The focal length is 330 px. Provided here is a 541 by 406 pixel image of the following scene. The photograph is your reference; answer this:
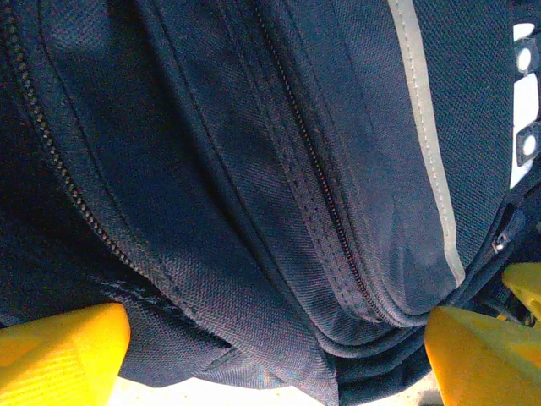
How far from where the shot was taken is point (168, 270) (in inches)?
3.21

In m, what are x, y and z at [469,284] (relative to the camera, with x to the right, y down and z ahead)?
(0.110, 0.045, 0.179)

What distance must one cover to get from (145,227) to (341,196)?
5.5cm

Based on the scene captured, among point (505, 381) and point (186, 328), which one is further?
point (186, 328)

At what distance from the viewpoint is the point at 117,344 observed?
3.55 inches

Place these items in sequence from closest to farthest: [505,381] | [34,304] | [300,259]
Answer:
[505,381]
[34,304]
[300,259]

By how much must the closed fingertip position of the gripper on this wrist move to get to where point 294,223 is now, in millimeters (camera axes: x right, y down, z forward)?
(6, -28, 7)

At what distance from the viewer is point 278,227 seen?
0.099 meters

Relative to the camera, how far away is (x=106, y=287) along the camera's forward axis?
8.8 centimetres

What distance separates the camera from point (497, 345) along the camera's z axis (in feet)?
0.222

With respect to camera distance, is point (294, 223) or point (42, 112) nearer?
point (42, 112)

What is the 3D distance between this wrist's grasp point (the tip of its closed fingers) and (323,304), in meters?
0.027

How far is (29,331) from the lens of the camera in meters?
0.073

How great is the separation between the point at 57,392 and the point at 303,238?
0.070 metres

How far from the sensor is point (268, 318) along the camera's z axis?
9.8cm

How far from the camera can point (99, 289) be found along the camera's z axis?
87 millimetres

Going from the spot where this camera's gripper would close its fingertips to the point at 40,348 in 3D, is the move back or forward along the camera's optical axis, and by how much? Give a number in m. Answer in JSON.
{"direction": "back", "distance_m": 0.026}

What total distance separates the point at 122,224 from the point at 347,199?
2.41 inches

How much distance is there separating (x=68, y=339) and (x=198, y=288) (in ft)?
0.098

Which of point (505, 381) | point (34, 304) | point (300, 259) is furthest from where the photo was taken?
point (300, 259)

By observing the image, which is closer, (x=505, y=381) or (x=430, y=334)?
(x=505, y=381)

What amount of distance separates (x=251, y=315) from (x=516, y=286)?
205 mm

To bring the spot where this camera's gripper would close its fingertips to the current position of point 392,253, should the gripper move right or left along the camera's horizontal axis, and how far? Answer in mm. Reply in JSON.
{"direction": "right", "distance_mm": 42}

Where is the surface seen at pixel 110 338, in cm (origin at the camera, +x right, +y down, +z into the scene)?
(-4.2, 3.6, 8.6)

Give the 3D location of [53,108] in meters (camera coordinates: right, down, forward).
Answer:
(-0.045, -0.020, 0.068)

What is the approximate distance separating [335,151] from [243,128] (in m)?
0.026

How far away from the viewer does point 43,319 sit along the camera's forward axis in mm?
80
